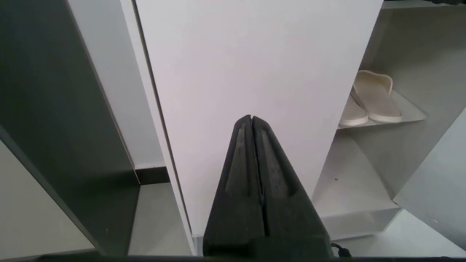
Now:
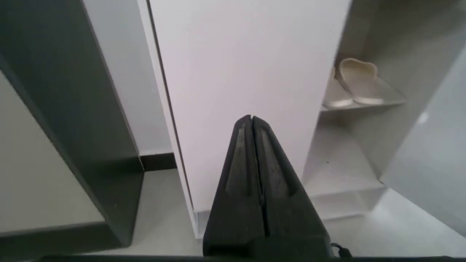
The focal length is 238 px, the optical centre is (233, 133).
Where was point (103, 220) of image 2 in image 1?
[91, 246]
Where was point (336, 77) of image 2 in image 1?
hidden
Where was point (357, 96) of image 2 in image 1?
[373, 113]
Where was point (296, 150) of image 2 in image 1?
[307, 174]
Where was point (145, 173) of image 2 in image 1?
[142, 187]
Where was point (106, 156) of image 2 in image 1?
[97, 175]
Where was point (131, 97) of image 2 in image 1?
[126, 108]
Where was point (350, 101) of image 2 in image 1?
[365, 119]
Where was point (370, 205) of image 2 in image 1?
[381, 226]
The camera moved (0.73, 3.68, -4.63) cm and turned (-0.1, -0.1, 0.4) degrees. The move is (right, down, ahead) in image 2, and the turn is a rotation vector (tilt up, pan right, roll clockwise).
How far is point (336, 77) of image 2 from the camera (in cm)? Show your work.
In image 1: hidden, so can't triangulate
Depth ≈ 56.2 cm
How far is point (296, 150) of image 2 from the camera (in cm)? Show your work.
In image 1: (307, 174)
Lens distortion: small
With the camera's turn undone = (307, 174) rotated by (0.1, 0.1, -0.4) degrees = (308, 173)
Disparity in y = 173 − 150 = 23 px
Pixels from centre = 173 − 133 = 40 px
Depth = (focal length × move down − pixels from centre × move ahead) / disparity = (238 × 3.68 − 40 × (-4.63)) / 23 = (875.84 − (-185.2)) / 23 = 1061.04 / 23 = 46.1 cm
